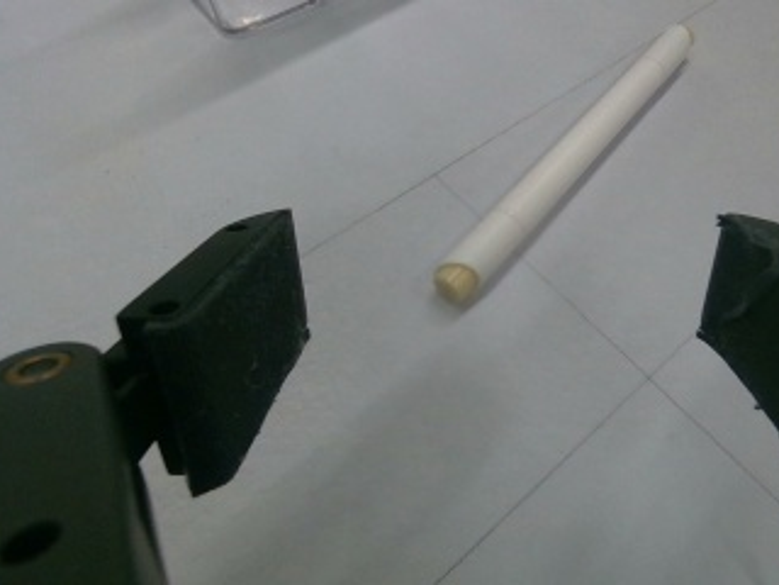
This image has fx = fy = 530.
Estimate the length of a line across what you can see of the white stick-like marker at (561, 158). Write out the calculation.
True span ≈ 1.3 cm
Opposite edges: (550, 148), (579, 175)
Span in pixels = √((579 - 550)² + (175 - 148)²) = 40 px
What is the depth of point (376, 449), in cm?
13.1
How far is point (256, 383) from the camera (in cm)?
8.5
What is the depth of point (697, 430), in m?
0.138
